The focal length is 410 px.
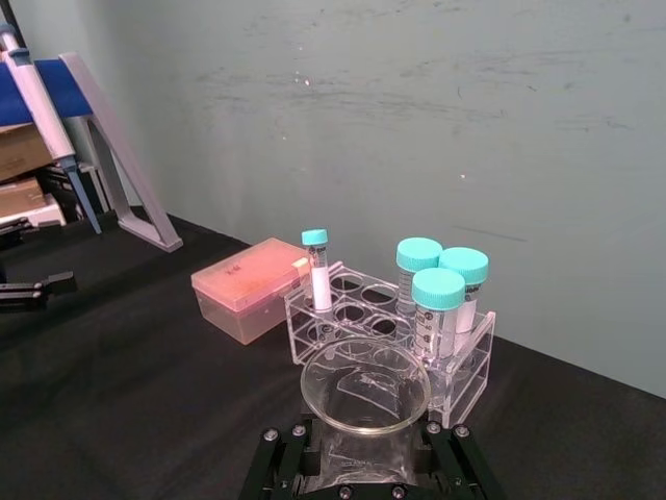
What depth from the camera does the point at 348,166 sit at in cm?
79.2

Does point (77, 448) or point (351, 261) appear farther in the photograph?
point (351, 261)

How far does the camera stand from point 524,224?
2.023 ft

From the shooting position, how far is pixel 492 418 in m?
0.315

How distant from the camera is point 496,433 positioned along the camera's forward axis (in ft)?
0.996

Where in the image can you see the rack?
(458,359)

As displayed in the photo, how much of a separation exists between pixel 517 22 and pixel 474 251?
389 mm

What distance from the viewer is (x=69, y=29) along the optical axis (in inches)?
51.54

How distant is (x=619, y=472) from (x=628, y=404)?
0.203 feet

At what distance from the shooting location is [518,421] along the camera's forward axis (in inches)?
12.22

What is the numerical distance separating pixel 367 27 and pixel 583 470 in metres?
0.640

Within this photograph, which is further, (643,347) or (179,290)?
(643,347)

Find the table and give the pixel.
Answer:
(105, 396)

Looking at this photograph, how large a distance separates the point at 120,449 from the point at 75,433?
0.048 meters

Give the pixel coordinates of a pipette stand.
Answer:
(116, 156)

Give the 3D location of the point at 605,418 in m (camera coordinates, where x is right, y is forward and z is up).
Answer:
(0.206, 0.306, -0.126)

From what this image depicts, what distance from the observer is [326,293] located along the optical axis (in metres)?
0.350

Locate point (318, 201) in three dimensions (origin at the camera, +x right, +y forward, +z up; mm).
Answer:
(-29, 888, 107)

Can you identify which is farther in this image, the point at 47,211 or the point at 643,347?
the point at 47,211

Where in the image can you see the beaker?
(364, 389)

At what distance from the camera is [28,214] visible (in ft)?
5.071
